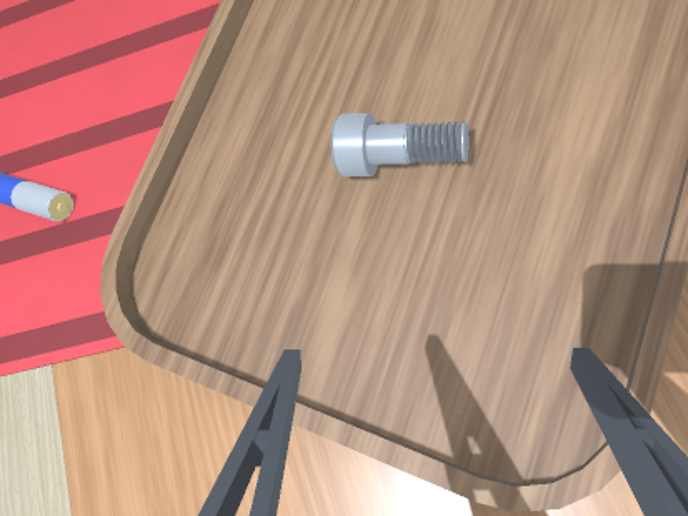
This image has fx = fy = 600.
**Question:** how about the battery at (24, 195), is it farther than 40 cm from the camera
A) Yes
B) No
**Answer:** B)

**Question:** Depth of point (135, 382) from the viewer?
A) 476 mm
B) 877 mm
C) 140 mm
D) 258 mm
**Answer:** D)

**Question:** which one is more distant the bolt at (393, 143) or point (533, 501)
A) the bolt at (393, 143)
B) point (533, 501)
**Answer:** A)

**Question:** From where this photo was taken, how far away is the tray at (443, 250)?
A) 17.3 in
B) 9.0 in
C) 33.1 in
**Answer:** B)

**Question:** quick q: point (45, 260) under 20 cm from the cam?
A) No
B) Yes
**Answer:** A)

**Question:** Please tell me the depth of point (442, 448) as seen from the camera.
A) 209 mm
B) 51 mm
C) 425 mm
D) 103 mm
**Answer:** A)

